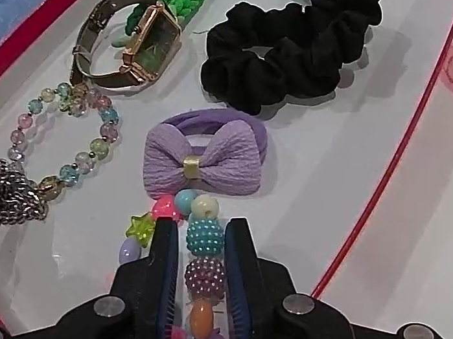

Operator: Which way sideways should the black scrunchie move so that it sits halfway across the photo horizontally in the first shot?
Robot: left
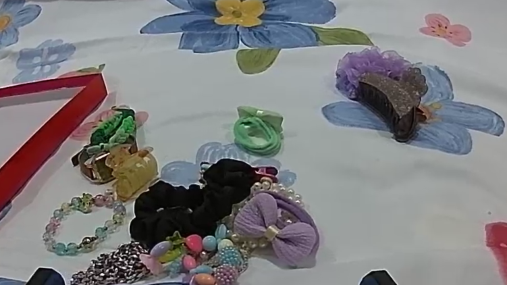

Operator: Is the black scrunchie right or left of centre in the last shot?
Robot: left
